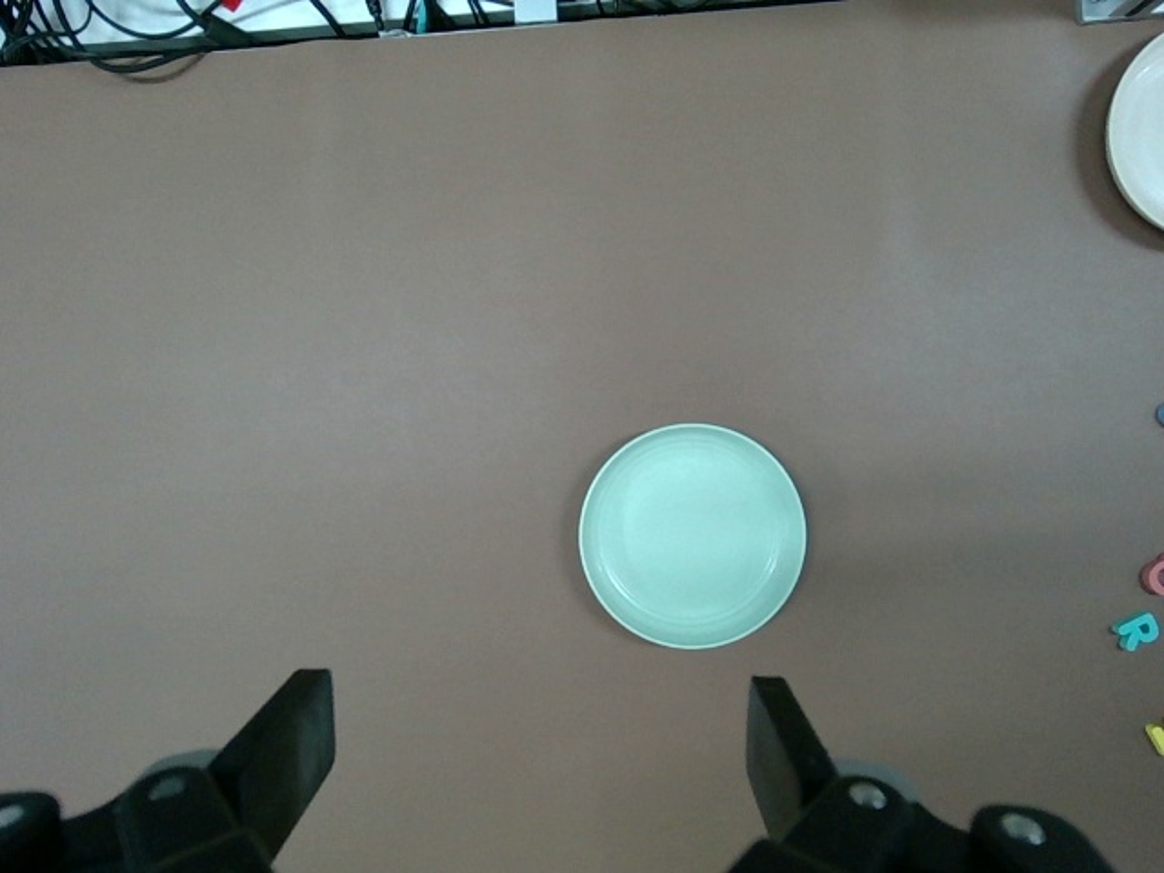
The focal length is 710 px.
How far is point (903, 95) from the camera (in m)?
0.640
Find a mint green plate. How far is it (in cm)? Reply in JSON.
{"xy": [693, 535], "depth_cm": 64.1}
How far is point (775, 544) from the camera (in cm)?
63.7
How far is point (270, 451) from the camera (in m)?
0.647
